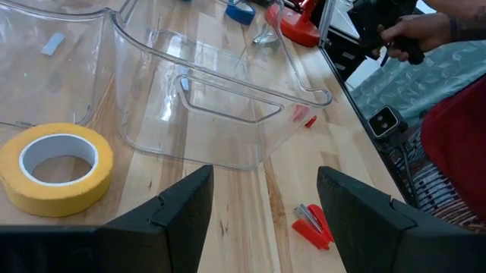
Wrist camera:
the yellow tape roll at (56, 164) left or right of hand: left
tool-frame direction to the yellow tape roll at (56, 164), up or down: down
